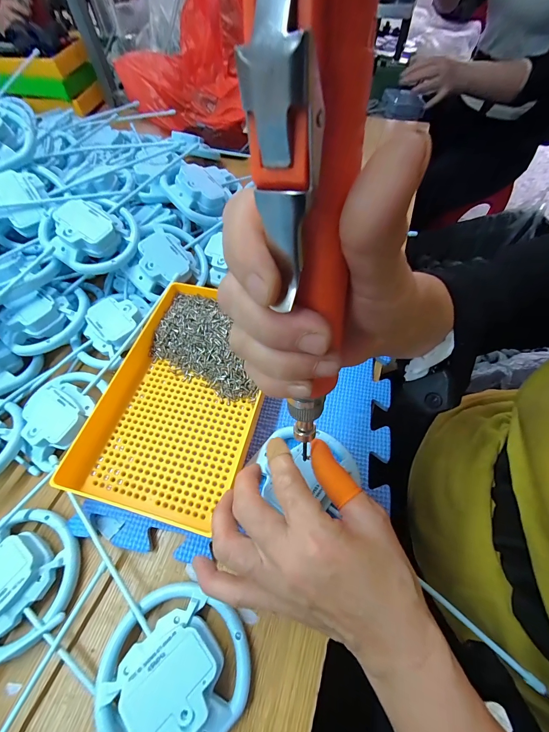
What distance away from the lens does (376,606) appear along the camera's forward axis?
155 millimetres

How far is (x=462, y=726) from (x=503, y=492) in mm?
205

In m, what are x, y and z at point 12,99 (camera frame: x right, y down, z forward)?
(-0.584, -0.586, 0.690)

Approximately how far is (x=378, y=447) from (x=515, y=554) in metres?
0.144

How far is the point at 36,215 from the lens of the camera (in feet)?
1.181

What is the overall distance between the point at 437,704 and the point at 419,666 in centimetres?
1.6

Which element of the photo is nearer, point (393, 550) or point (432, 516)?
point (393, 550)

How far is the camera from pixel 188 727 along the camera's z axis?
0.577 ft

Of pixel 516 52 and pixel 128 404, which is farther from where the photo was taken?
pixel 516 52

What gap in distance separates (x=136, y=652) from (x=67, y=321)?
0.326 meters

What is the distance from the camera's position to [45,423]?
0.290m

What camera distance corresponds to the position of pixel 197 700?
7.21 inches

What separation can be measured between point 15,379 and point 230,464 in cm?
26.4

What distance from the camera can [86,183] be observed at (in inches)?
15.37

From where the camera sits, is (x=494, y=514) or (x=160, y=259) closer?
(x=494, y=514)

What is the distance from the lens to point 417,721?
5.70 inches

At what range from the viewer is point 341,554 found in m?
0.159

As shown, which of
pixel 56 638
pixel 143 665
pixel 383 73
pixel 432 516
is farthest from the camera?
pixel 383 73

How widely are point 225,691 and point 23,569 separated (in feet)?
0.590

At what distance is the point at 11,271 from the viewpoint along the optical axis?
0.334 m

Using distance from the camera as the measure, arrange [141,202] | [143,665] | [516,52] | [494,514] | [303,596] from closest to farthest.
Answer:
1. [303,596]
2. [143,665]
3. [494,514]
4. [141,202]
5. [516,52]

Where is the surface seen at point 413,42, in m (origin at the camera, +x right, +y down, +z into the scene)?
(0.428, -0.994, 1.000)

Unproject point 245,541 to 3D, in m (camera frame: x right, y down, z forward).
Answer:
(-0.019, 0.110, 0.180)
